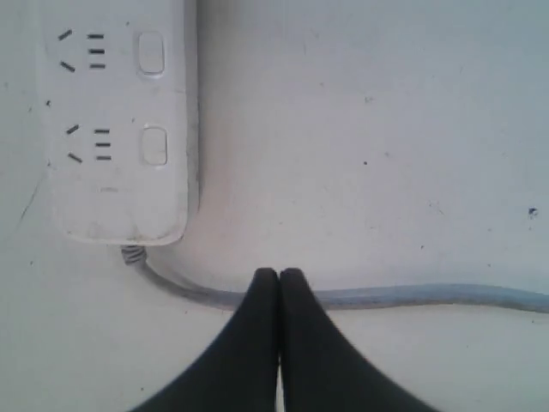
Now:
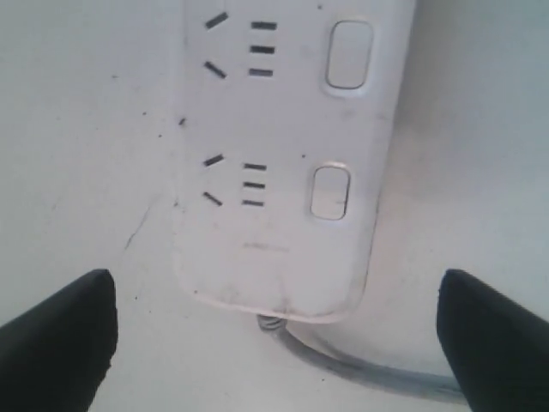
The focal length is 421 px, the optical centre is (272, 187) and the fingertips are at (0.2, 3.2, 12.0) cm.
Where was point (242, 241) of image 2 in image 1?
[99, 187]
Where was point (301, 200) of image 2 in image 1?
[136, 152]
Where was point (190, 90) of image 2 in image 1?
[51, 81]
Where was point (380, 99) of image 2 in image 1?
[174, 79]
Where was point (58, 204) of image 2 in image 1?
out of view
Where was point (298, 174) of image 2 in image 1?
[131, 133]
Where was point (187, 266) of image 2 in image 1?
[61, 212]
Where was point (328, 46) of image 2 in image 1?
[136, 48]
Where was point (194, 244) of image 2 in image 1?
[65, 194]
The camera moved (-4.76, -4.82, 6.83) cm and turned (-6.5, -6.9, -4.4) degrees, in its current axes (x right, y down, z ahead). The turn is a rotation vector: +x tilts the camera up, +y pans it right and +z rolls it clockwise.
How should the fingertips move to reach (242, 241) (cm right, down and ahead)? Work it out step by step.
Same point in image 1: (99, 187)
Lens distortion: small
With the camera's turn undone = (99, 187) rotated by (6.5, 6.9, 4.4) degrees = (157, 129)
Disparity in y = 129 - 241 = -112 px
Pixels from centre = 129 - 187 = -58 px
Depth = (focal length * move down - pixels from centre * move ahead) / disparity = (421 * (-4.82) - (-58) * 6.83) / (-112) = (-2029.22 - (-396.14)) / (-112) = -1633.08 / (-112) = 14.6 cm
Right of the camera = (x - centre x) * depth / focal length = (242 - 272) * 14.6 / 421 = -1.0 cm
Down from the camera = (y - centre y) * depth / focal length = (241 - 187) * 14.6 / 421 = 1.9 cm
From the fingertips = (right, down, depth) - fingertips = (-1.0, 1.9, 14.6) - (0.2, 3.2, 12.0) = (-1.2, -1.3, 2.6) cm
Would the fingertips close on that exact spot? no
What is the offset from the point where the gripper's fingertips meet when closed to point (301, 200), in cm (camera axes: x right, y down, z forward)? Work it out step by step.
Same point in image 1: (136, 152)
Lens distortion: small
With the camera's turn undone = (136, 152) rotated by (6.5, 6.9, 4.4) degrees = (193, 97)
Disparity in x = 193 - 301 = -108 px
Pixels from centre = 193 - 272 = -79 px
Depth = (focal length * move right - pixels from centre * move ahead) / disparity = (421 * (-4.76) - (-79) * 6.83) / (-108) = (-2003.96 - (-539.57)) / (-108) = -1464.39 / (-108) = 13.6 cm
Right of the camera = (x - centre x) * depth / focal length = (301 - 272) * 13.6 / 421 = 0.9 cm
Down from the camera = (y - centre y) * depth / focal length = (200 - 187) * 13.6 / 421 = 0.4 cm
From the fingertips = (right, down, depth) - fingertips = (0.9, 0.4, 13.6) - (0.2, 3.2, 12.0) = (0.7, -2.8, 1.6) cm
Would the fingertips close on that exact spot? no
